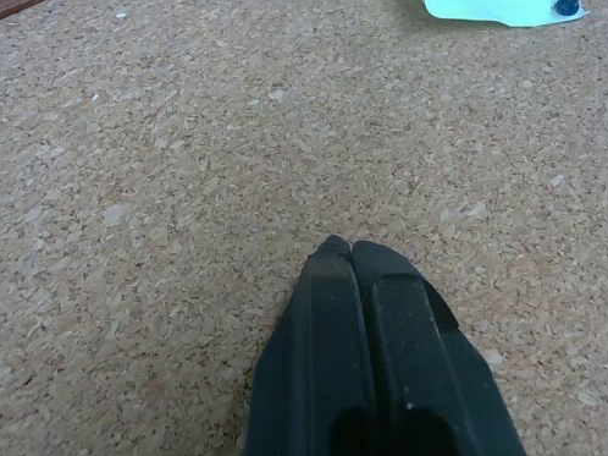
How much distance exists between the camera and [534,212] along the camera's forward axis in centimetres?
11.7

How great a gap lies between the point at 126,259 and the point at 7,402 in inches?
1.31

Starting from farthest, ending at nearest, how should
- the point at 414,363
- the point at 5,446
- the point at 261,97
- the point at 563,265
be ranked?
the point at 261,97 > the point at 563,265 > the point at 5,446 > the point at 414,363

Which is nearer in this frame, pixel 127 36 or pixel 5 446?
pixel 5 446

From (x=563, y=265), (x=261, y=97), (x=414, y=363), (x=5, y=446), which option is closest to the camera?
(x=414, y=363)

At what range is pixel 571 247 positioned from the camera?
112 millimetres

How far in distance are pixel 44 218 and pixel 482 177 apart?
0.105 meters

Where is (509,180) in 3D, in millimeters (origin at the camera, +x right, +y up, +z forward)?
(52, 12, 122)

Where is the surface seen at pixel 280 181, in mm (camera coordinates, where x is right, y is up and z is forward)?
(-6, 11, 117)

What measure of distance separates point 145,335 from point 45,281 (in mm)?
25

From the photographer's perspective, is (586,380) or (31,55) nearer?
(586,380)

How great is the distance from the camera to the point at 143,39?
0.462ft

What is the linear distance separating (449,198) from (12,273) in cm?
9.9

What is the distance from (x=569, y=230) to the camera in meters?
0.115

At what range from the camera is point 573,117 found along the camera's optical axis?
5.32 inches

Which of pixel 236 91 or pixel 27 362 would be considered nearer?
pixel 27 362

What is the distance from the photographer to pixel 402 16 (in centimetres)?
15.4

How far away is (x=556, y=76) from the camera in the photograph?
0.144 metres

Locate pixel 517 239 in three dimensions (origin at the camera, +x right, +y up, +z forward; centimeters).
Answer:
(5.0, -0.3, 11.2)

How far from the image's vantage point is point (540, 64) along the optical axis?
0.481 ft

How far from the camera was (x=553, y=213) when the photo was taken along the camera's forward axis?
11.7 cm

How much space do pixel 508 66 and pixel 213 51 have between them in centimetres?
8.9

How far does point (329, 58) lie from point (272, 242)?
0.212 ft
